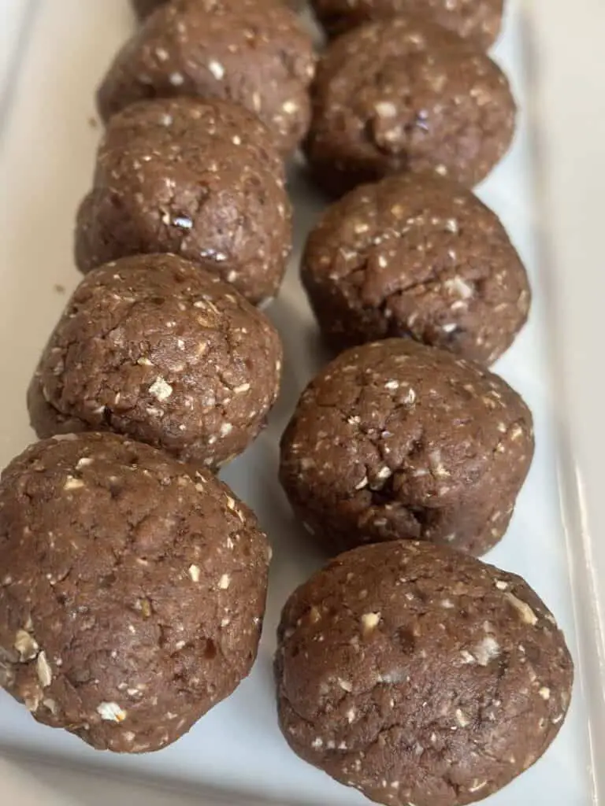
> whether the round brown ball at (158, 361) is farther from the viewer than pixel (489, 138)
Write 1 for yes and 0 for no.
0
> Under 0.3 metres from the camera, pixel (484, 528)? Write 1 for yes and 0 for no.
1
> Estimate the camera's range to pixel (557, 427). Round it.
0.25 metres from the camera.
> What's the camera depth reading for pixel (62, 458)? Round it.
0.19 metres.
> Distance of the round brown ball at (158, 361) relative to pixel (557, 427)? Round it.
approx 0.09 metres
